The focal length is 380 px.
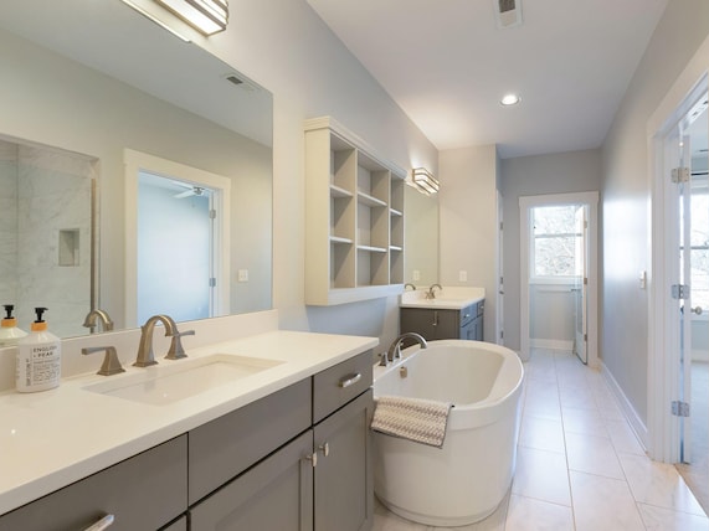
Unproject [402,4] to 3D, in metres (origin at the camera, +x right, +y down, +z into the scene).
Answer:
(0.26, -1.40, 2.02)

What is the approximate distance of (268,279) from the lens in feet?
5.81

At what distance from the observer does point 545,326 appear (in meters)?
5.43

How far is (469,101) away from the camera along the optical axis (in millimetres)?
3170

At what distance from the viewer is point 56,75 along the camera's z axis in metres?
1.03

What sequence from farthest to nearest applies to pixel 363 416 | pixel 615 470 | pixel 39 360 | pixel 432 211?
pixel 432 211
pixel 615 470
pixel 363 416
pixel 39 360

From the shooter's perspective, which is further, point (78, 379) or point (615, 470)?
point (615, 470)

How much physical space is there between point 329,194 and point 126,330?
1190mm

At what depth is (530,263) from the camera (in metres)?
5.53

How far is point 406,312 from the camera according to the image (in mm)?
3292

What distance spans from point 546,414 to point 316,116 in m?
2.81

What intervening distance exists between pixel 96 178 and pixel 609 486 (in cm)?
269

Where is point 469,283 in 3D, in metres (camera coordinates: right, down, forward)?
(1.34, 0.21, 4.34)

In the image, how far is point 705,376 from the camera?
3.87 m

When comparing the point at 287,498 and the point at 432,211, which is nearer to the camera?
the point at 287,498

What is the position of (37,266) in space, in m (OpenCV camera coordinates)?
(-0.81, 0.00, 1.00)

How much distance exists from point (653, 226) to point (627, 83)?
4.44 ft

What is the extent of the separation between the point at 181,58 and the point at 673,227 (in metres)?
2.66

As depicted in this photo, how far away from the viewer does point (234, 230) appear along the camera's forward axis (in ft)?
5.20

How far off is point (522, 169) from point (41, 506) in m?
5.24

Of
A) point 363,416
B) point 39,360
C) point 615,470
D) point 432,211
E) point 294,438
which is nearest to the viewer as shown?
point 39,360

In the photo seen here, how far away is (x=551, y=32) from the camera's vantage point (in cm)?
223

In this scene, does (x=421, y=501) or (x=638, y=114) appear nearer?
(x=421, y=501)
